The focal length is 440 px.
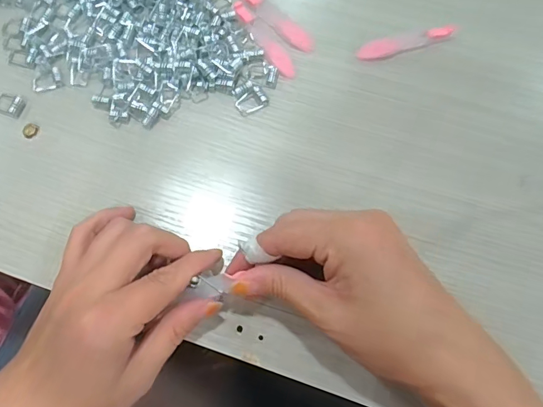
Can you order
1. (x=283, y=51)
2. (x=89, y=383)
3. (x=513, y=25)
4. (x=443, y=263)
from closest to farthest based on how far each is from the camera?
1. (x=89, y=383)
2. (x=443, y=263)
3. (x=283, y=51)
4. (x=513, y=25)

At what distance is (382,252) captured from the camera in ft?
0.714

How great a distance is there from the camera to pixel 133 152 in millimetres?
303

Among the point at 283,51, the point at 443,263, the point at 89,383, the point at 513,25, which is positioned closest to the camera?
the point at 89,383

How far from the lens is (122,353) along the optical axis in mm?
220

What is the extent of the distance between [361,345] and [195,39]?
0.235 m

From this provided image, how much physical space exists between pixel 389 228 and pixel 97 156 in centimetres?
19.6

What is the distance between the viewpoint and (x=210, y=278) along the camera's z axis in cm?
26.0

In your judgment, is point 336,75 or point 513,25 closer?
point 336,75

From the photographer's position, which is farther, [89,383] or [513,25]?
[513,25]

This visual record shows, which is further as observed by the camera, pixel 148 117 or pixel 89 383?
pixel 148 117

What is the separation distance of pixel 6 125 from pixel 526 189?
358mm

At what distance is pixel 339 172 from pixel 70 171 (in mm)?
184

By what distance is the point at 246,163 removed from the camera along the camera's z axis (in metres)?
0.307

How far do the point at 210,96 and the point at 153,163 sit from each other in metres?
0.065

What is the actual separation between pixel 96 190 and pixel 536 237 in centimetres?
28.7

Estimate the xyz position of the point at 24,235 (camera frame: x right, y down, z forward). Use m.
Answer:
(-0.159, 0.020, 0.273)

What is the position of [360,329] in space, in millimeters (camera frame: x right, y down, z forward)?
(41, 58, 225)

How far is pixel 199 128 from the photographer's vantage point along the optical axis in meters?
0.313

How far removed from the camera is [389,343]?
8.65 inches

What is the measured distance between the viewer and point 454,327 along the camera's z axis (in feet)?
0.723

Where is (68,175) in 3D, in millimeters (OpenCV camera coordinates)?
(-139, -19, 288)

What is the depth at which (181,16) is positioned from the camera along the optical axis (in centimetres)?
32.6
